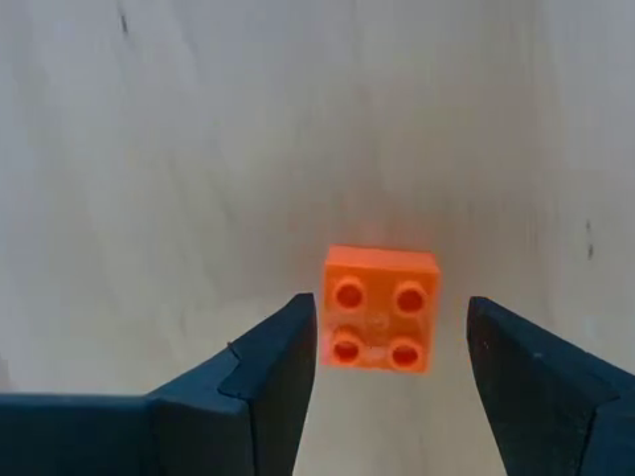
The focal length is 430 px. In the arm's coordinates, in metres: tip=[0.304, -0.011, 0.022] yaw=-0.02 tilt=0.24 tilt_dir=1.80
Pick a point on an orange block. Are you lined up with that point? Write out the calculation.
Orange block: pixel (380, 307)
Spot straight below the gripper: (393, 313)
Offset right in the image ~ -0.004 m
Offset up in the image ~ 0.001 m
Image right, in the arm's axes = (cos(yaw), sin(yaw)) = (cos(-0.02), sin(-0.02)) = (1.000, -0.020)
Image up, in the arm's axes = (-sin(yaw), cos(yaw)) = (0.020, 1.000)
Move = offset right * image right + offset up * image up = -0.004 * (1.000, -0.020) + 0.001 * (0.020, 1.000) = (-0.004, 0.001) m
New position = tip + move = (0.304, -0.011) + (-0.004, 0.001) = (0.300, -0.010) m
Distance to move = sqrt((-0.004)**2 + 0.001**2) = 0.004 m
Lined up (within 0.02 m)? 0.004 < 0.02, so yes
